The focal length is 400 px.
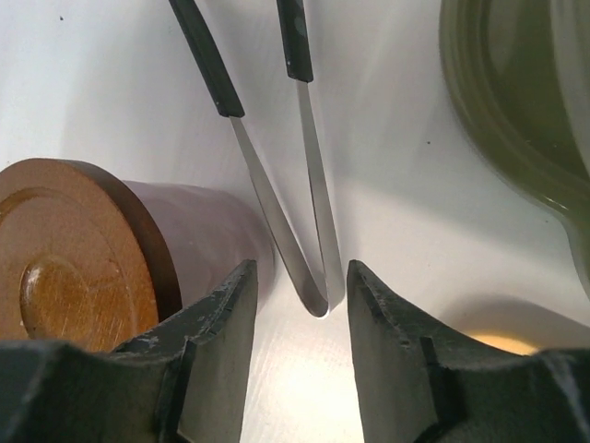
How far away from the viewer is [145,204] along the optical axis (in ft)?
0.461

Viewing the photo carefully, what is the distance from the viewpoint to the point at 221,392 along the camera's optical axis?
3.16 inches

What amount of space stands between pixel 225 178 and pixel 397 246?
10.2 cm

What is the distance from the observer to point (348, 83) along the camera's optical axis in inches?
7.51

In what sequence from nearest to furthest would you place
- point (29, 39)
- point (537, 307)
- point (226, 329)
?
point (226, 329)
point (537, 307)
point (29, 39)

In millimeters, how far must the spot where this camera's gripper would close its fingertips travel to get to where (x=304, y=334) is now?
75

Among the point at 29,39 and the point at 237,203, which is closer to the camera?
the point at 237,203

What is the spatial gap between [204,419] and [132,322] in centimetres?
6.8

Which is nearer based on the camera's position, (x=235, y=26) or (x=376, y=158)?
(x=376, y=158)

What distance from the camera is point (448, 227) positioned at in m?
0.176

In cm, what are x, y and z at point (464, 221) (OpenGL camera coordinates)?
(7.5, 0.0, -17.3)

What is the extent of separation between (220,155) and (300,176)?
0.166ft

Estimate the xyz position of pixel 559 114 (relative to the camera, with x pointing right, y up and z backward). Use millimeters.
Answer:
(102, 41, -150)

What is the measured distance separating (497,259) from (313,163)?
9.6 centimetres

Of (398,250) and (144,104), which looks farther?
(144,104)

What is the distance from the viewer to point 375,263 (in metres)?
0.192

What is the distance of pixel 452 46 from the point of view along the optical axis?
0.525 feet

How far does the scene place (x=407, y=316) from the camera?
9.2cm

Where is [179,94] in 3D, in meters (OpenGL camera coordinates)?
(-0.068, 0.074, -0.234)

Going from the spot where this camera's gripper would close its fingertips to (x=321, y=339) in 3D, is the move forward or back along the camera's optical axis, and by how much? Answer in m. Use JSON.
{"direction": "forward", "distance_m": 0.057}

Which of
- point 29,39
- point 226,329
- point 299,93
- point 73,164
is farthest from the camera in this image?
point 29,39

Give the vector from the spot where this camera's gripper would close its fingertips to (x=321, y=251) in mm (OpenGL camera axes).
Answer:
(11, 2, -54)

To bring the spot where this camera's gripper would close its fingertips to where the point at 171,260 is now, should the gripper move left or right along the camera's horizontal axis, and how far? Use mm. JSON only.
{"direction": "left", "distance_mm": 43}

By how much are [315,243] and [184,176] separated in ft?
0.297

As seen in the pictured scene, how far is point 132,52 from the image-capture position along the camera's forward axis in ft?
0.810

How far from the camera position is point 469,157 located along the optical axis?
170 mm
